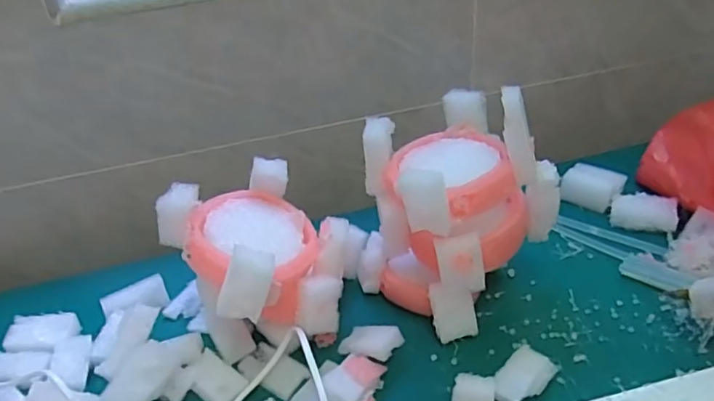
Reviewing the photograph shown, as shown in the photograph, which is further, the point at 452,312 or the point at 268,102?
the point at 268,102

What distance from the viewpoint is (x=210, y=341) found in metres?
0.483

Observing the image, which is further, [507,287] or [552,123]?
[552,123]

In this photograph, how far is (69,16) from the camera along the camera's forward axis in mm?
569

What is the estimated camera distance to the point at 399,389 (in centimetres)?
43.9

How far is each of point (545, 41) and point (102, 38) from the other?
0.522 m

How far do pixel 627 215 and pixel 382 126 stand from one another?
28.7cm

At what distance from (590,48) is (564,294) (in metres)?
0.394

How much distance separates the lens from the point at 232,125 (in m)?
0.688

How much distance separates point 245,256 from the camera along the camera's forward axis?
1.279 ft

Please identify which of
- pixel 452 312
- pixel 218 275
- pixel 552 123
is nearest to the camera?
pixel 218 275

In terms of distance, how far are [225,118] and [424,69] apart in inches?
9.97

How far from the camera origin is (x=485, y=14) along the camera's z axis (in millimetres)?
684

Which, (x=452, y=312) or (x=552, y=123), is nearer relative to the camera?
(x=452, y=312)

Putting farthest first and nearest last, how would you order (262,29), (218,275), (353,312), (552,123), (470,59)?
(552,123) → (470,59) → (262,29) → (353,312) → (218,275)

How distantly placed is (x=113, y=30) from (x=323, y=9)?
22.1cm

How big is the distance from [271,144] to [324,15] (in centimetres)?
17.3

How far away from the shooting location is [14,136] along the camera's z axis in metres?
0.629

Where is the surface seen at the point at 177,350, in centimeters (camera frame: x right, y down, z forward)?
(-14.3, 11.9, 45.1)

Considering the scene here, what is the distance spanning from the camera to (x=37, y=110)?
0.618m

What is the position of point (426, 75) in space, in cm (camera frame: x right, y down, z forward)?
(8.8, -15.7, 71.6)

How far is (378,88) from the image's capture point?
2.319 feet

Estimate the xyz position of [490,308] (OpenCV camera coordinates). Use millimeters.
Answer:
(118, 96, 503)
